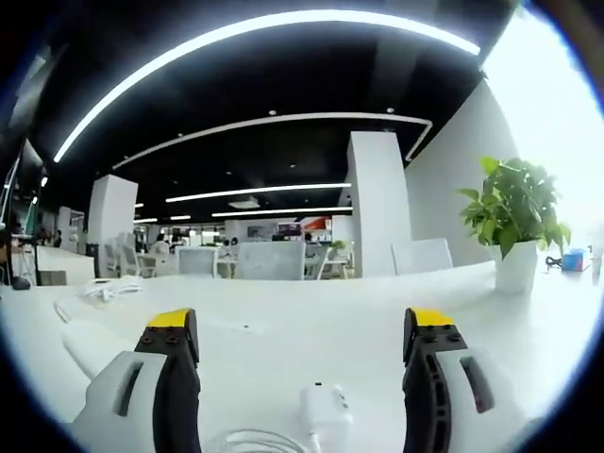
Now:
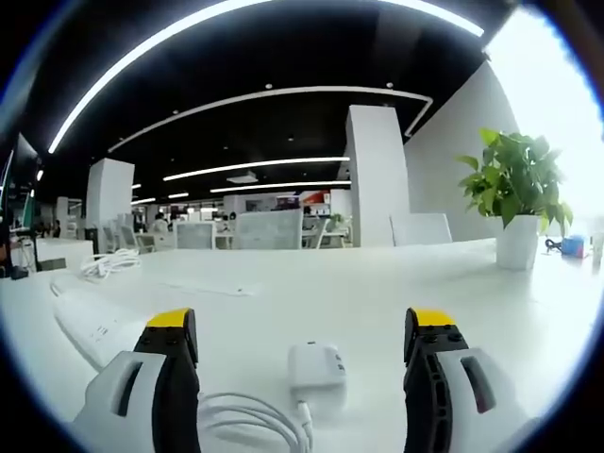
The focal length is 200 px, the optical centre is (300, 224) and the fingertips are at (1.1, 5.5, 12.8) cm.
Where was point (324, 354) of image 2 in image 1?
[330, 394]
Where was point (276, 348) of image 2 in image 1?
[286, 386]
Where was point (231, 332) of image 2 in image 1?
[239, 370]
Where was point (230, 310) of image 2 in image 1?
[237, 348]
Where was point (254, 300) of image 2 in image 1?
[260, 338]
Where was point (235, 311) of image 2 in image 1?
[242, 349]
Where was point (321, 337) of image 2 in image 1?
[327, 375]
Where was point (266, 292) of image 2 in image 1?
[272, 330]
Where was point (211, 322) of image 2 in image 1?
[219, 359]
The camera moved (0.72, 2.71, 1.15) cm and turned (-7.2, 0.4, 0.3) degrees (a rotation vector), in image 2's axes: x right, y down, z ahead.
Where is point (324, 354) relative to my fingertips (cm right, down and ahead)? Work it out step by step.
Same point in image 1: (330, 394)
Lens distortion: too large to triangulate
Depth ≈ 10.7 cm
Right of the camera ≈ 1.5 cm
Down from the camera ≈ 8.3 cm
From the fingertips = (right, down, depth) − fingertips = (1.5, 8.3, 10.7) − (1.1, 5.5, 12.8) = (0.4, 2.8, -2.1) cm
Between the fingers? no
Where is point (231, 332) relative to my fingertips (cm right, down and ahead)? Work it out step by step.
Same point in image 1: (239, 370)
Lens distortion: too large to triangulate
Depth ≈ 19.3 cm
Right of the camera ≈ -7.8 cm
Down from the camera ≈ 12.2 cm
From the fingertips = (right, down, depth) − fingertips = (-7.8, 12.2, 19.3) − (1.1, 5.5, 12.8) = (-8.9, 6.7, 6.5) cm
Between the fingers? no
